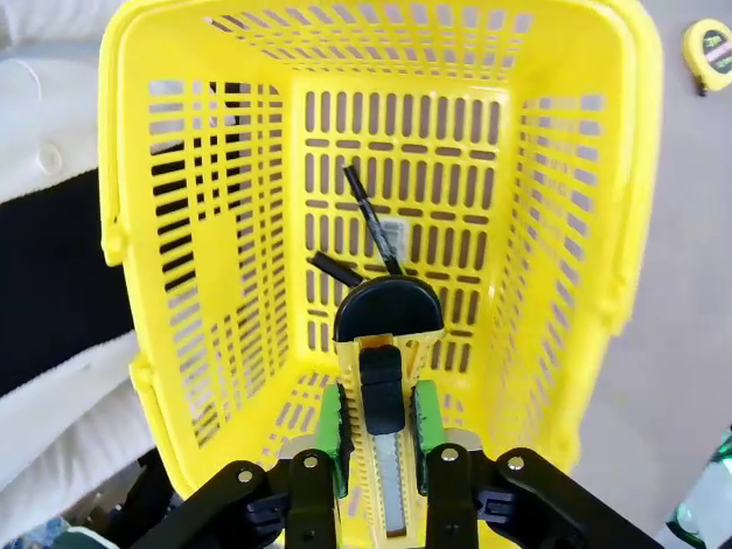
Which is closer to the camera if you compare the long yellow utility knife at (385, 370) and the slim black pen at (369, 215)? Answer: The long yellow utility knife.
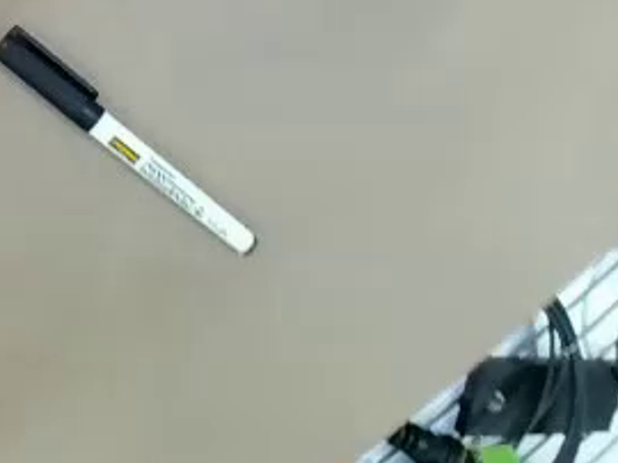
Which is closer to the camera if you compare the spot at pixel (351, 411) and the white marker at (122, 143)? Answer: The white marker at (122, 143).
